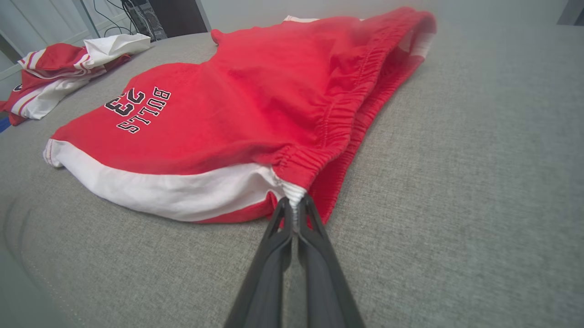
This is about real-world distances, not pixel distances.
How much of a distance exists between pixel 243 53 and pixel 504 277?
290 mm

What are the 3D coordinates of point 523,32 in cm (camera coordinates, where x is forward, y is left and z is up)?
(21.2, -23.3, 15.3)

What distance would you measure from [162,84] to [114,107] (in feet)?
0.176

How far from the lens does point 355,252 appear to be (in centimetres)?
11.2

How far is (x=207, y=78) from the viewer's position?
0.229 meters

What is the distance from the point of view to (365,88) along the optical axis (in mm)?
147

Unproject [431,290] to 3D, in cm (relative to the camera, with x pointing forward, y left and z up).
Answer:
(9.7, -6.1, -4.7)

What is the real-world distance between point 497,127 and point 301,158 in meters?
0.129

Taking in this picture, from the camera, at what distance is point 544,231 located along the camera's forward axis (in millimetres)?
99

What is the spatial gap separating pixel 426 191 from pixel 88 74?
0.495 m

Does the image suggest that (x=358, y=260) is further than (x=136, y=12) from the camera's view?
No

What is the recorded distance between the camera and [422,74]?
0.601ft

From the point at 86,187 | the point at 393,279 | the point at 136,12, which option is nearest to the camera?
the point at 393,279

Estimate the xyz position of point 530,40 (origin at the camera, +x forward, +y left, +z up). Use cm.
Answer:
(19.9, -22.7, 13.6)

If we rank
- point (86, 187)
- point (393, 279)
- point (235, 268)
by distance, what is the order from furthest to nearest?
point (86, 187) > point (235, 268) > point (393, 279)

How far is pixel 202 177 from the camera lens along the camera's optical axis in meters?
0.132

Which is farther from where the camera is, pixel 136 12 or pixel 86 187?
pixel 136 12

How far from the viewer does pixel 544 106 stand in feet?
0.463

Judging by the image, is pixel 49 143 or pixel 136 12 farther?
pixel 136 12

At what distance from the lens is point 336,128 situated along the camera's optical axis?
0.130 metres

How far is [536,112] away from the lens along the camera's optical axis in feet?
0.455

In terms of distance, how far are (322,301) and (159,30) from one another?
1565mm

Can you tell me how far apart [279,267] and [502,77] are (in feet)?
0.724
